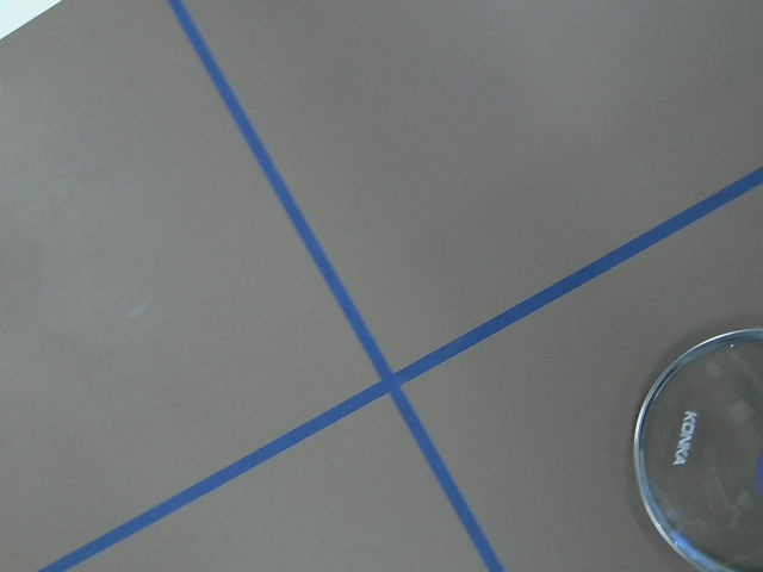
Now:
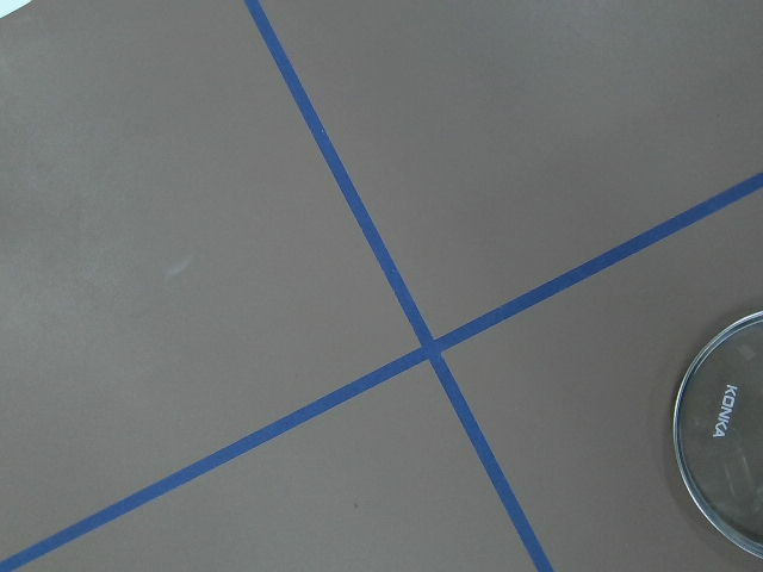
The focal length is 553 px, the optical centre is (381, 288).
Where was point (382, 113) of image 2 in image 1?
[333, 147]
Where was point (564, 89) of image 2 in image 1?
[515, 115]
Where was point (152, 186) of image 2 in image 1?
[108, 229]
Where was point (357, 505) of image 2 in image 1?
[324, 540]
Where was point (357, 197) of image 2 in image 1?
[311, 232]
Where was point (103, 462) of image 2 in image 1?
[74, 505]
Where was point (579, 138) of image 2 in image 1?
[532, 164]
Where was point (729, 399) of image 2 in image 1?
[688, 426]
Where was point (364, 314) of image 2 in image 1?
[323, 349]
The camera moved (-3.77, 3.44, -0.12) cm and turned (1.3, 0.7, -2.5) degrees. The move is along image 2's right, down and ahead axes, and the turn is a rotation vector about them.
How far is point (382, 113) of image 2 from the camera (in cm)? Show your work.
Same point in image 1: (333, 147)
Lens distortion: small
Corrected for the turn = (333, 147) rotated by (-1.3, -0.7, 2.5) degrees = (332, 158)
Shift in x = 332 - 382 = -50 px
Pixels from centre = 332 - 381 = -49 px
Depth = (focal length * move right - pixels from centre * move ahead) / shift = (553 * (-3.77) - (-49) * (-0.12)) / (-50) = (-2084.81 - 5.88) / (-50) = -2090.69 / (-50) = 41.8 cm
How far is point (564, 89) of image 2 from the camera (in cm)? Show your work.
Same point in image 1: (515, 115)
Lens distortion: small
Corrected for the turn = (515, 115) rotated by (-1.3, -0.7, 2.5) degrees = (514, 135)
Shift in x = 514 - 564 = -50 px
Pixels from centre = 514 - 381 = 133 px
Depth = (focal length * move right - pixels from centre * move ahead) / shift = (553 * (-3.77) - 133 * (-0.12)) / (-50) = (-2084.81 - (-15.96)) / (-50) = -2068.85 / (-50) = 41.4 cm
